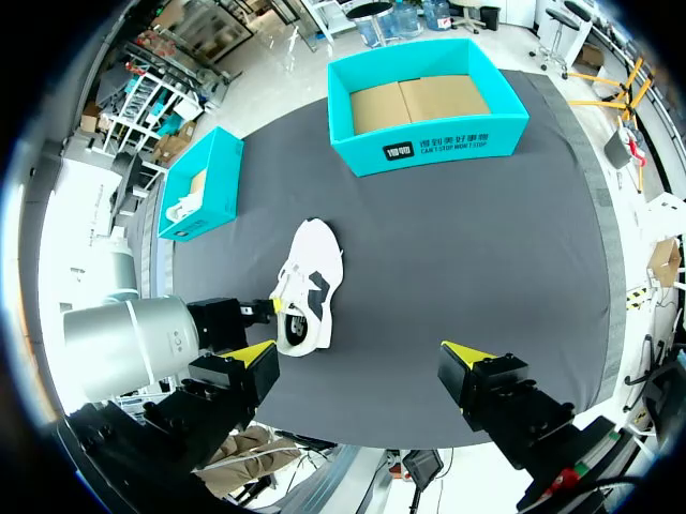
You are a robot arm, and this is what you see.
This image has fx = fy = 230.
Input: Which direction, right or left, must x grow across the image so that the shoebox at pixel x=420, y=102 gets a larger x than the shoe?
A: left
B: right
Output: B: right
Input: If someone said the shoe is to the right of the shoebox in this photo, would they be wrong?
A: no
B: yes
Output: B: yes
